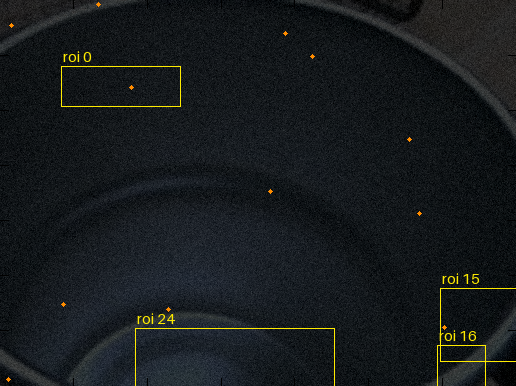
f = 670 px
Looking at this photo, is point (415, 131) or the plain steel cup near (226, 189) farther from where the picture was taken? Between point (415, 131) and the plain steel cup near (226, 189), the one lying at greater depth is the plain steel cup near (226, 189).
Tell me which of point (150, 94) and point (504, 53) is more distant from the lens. As for point (150, 94) and point (504, 53), the farther away is point (504, 53).
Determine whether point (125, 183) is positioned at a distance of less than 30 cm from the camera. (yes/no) yes
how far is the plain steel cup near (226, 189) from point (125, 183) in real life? Point (125, 183) and the plain steel cup near (226, 189) sit about 2.0 cm from each other.
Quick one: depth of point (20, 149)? From where the picture was taken, point (20, 149) is about 9.3 cm away.
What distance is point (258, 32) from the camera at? Seen from the camera, point (258, 32) lies at a depth of 10.2 cm.
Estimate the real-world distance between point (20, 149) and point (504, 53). The real-world distance between point (20, 149) and point (504, 53) is approximately 37.2 cm.
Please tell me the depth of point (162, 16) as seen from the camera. The scene depth at point (162, 16) is 9.8 cm.
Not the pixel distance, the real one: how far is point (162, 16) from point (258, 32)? Going straight from point (162, 16) to point (258, 32) covers 1.5 cm.
